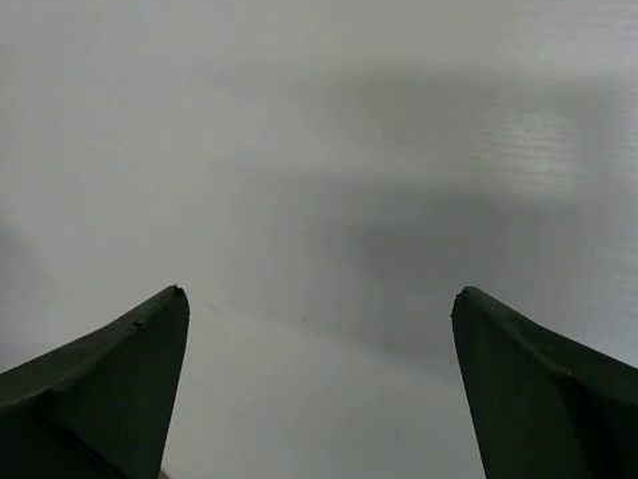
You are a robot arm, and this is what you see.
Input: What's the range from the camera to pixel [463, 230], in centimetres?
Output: 24.4 cm
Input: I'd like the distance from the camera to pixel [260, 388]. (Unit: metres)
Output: 0.316 m
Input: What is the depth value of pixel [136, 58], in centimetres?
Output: 31.6 cm
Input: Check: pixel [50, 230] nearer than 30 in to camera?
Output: Yes
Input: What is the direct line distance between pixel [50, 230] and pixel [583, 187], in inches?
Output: 13.6 in
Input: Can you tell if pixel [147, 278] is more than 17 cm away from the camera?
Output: Yes
